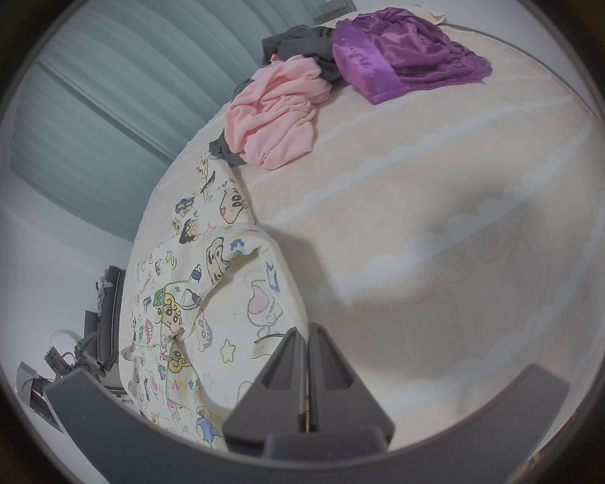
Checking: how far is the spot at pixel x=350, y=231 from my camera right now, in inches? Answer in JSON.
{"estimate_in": 4.4}
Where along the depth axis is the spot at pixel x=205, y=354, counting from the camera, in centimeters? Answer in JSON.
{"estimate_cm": 12.8}
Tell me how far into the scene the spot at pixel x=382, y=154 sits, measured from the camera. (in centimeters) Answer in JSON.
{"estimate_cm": 12.0}
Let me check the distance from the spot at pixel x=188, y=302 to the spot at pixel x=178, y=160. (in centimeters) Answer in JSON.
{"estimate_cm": 101.9}
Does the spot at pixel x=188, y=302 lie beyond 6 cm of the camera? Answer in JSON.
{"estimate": true}
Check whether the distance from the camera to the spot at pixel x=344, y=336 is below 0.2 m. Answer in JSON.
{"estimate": true}
